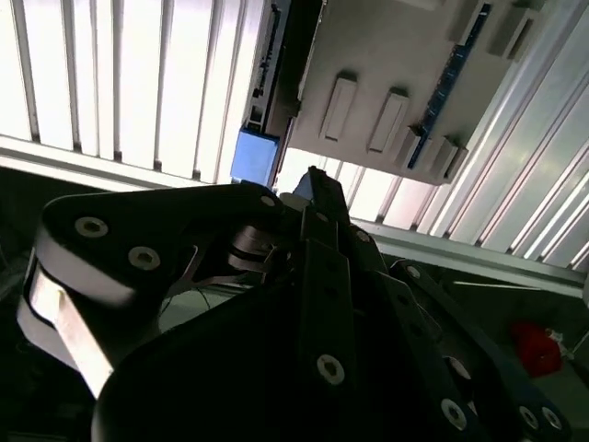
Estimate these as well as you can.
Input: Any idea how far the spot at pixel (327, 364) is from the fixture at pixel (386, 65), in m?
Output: about 0.289 metres
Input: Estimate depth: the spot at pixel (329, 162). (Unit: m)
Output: about 0.359 metres
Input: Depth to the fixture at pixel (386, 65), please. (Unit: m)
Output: about 0.301 metres
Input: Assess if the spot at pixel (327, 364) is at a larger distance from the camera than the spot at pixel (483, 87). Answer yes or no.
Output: no
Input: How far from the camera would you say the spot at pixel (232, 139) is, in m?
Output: about 0.350 metres
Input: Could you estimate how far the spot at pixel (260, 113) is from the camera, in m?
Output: about 0.181 metres
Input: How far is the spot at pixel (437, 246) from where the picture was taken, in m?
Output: about 0.409 metres
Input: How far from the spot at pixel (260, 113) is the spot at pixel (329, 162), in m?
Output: about 0.185 metres
